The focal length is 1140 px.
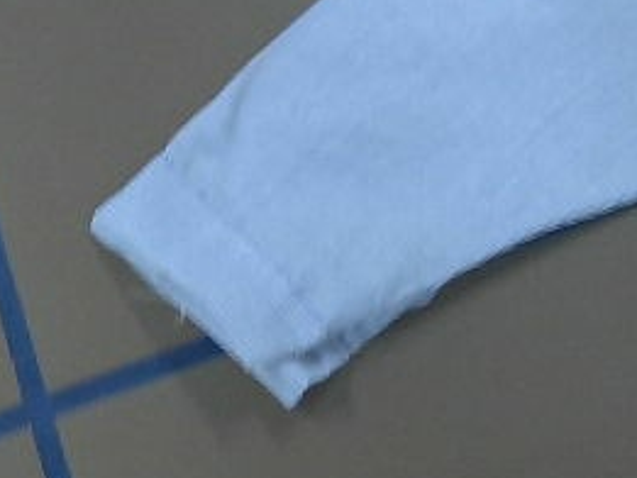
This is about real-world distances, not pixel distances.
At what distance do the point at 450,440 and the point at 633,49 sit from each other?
0.541 feet

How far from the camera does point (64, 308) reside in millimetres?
414

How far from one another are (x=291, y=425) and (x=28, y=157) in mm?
144

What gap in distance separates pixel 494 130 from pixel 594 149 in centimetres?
3.7

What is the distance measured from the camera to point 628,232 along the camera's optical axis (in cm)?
42.6

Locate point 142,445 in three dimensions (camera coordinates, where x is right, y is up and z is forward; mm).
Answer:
(-63, -74, 401)

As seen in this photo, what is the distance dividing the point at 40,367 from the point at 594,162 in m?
0.218

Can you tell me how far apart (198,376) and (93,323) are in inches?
1.72

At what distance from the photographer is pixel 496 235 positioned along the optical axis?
42.2cm

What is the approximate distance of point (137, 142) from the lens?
0.434 m

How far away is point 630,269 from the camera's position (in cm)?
42.2

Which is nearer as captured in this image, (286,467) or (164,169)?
(286,467)

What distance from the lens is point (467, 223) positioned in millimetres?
423

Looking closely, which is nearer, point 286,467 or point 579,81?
point 286,467

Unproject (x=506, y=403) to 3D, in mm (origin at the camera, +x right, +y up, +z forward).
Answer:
(67, -59, 408)

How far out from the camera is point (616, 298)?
1.373 ft

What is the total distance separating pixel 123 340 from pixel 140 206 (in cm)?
5.1

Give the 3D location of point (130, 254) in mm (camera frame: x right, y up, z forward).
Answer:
(-70, -6, 417)

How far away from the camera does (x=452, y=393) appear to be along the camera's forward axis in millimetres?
409

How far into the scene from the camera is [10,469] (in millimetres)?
398
